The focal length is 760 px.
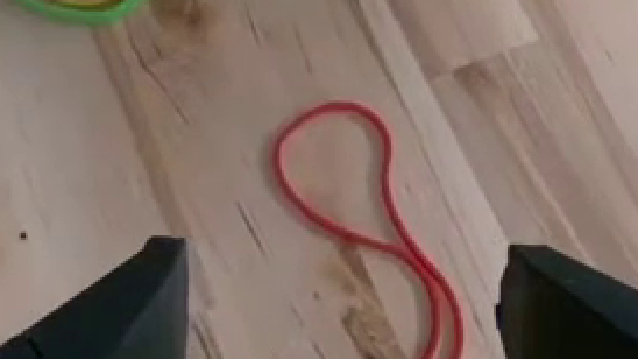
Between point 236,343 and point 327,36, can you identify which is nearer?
point 236,343

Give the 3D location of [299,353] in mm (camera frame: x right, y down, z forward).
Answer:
(-6, 47, 210)

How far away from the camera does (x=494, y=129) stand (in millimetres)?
239

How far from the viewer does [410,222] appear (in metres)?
0.226

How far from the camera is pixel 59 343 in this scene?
0.237 ft

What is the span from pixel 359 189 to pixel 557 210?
6.1 centimetres

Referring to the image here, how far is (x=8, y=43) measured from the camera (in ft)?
0.743

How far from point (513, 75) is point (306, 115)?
2.73 inches

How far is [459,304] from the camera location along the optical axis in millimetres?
220

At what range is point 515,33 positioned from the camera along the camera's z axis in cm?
25.1

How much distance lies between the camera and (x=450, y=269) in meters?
0.223

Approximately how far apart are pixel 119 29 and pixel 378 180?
0.306ft

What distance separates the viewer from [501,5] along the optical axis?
0.833 feet

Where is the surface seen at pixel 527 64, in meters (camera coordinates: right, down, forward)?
(0.068, -0.038, 0.248)

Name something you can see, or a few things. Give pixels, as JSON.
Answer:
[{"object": "red rubber band", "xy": [436, 290]}]

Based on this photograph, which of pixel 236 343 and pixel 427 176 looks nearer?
pixel 236 343

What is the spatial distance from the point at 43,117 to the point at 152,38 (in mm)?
42
